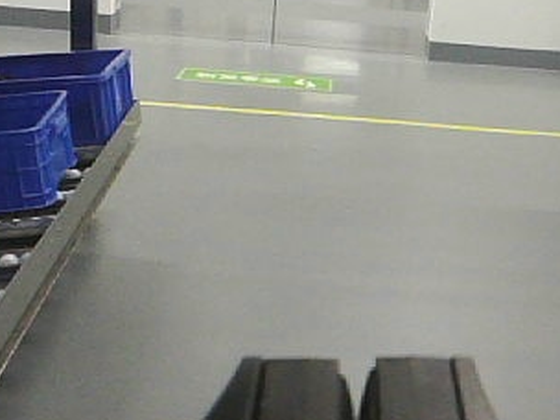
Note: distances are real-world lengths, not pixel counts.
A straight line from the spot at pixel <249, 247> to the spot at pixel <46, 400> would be eighty-five centimetres long.
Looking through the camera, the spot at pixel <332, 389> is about eleven centimetres away.
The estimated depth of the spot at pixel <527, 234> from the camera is two hundred seventy-three centimetres.
